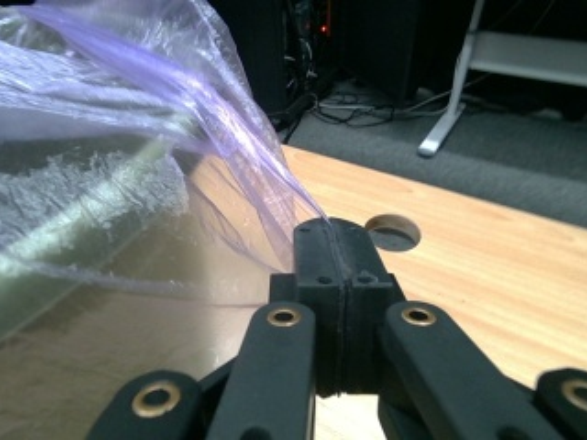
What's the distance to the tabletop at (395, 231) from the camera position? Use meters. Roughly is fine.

0.4 m

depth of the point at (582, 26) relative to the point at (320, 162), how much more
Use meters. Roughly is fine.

1.1 m

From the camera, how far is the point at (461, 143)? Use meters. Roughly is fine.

1.7 m

